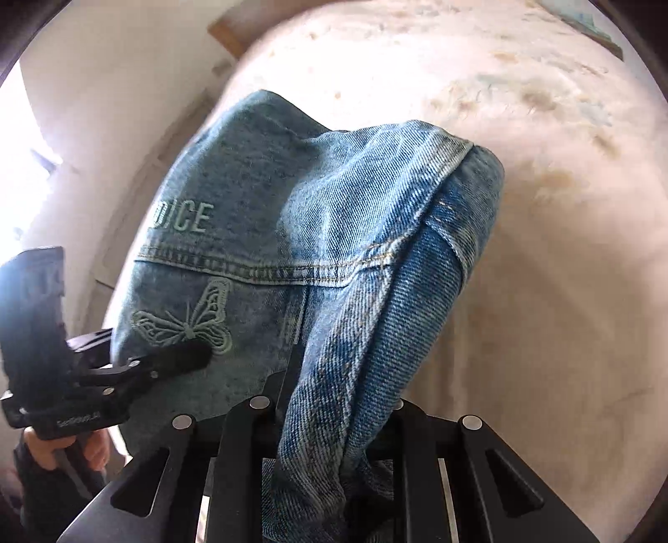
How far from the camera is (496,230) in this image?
0.184 metres

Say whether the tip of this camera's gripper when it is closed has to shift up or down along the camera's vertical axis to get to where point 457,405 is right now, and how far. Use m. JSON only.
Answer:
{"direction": "down", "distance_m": 0.049}

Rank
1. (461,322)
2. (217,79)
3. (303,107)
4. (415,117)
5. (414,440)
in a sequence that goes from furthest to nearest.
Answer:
(217,79) → (303,107) → (415,117) → (461,322) → (414,440)

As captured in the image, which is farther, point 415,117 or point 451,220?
point 415,117

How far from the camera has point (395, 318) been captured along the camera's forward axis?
0.237ft

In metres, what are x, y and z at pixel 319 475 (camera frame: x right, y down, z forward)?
(-0.003, 0.058, 0.064)

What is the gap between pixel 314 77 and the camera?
0.536 meters

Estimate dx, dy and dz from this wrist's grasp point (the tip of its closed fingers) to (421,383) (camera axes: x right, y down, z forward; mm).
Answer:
(67, 36, 44)

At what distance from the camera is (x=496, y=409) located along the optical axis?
0.457 feet

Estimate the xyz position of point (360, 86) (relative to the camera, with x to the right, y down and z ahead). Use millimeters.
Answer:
(61, -389, 391)

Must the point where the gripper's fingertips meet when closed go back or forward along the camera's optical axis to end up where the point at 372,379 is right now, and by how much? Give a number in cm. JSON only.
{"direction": "back", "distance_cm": 6.0}

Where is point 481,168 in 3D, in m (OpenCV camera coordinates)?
(0.059, -0.045, 0.080)

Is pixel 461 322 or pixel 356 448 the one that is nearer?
pixel 356 448

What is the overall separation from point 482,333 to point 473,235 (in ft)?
0.404

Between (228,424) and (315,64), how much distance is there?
91.3 centimetres

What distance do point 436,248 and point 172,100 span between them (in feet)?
6.917

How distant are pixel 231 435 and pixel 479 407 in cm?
16.4

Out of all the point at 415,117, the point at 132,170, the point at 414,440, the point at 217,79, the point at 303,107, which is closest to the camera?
the point at 414,440

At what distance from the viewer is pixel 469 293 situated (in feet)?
0.589

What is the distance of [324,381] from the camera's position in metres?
0.070

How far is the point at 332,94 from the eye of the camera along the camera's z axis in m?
0.427

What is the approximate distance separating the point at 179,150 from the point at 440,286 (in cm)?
196.7

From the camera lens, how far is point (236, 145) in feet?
0.506

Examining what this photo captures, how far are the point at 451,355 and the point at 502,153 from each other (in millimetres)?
216

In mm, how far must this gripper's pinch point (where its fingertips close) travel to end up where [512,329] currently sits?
135

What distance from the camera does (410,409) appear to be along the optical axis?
0.075 m
